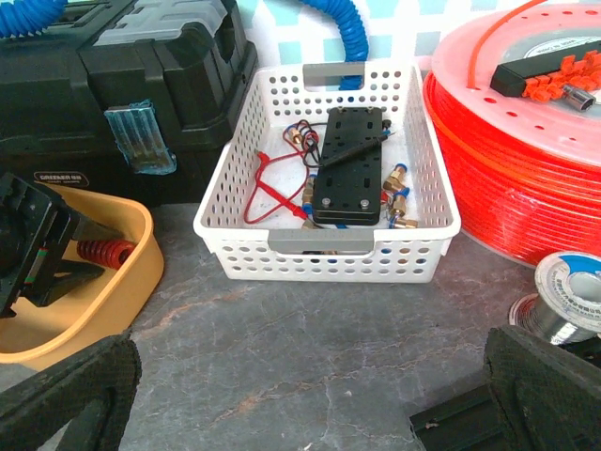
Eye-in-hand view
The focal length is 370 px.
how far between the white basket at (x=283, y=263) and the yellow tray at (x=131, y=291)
130 millimetres.

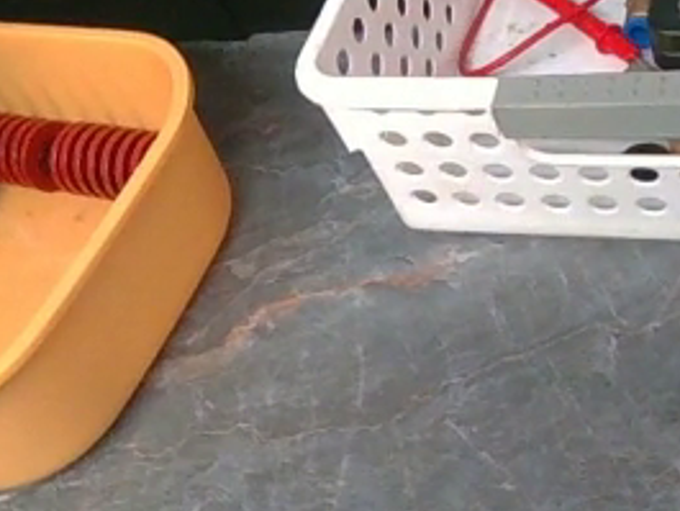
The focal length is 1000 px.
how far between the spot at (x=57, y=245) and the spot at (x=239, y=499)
145 millimetres.

